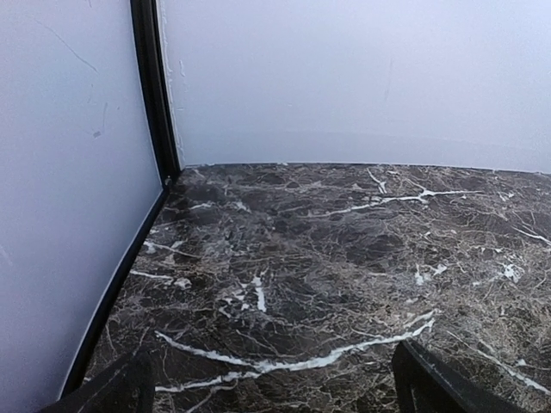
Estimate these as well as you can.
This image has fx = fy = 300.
From where this photo was taken, how far away is the spot at column 384, row 167?
Options: 891 mm | 429 mm | 3837 mm | 1849 mm
429 mm
From where this photo was taken, how far away is the spot at column 466, row 174?
Options: 412 mm | 862 mm
412 mm
From where this photo was taken, how far away is the spot at column 412, row 64?
Options: 198 mm | 377 mm
377 mm
From where this photo was taken, how far away is the spot at column 21, row 249?
Options: 105 mm | 173 mm
173 mm
From where this photo was taken, how far away is the spot at column 227, row 154?
Options: 941 mm | 478 mm
478 mm
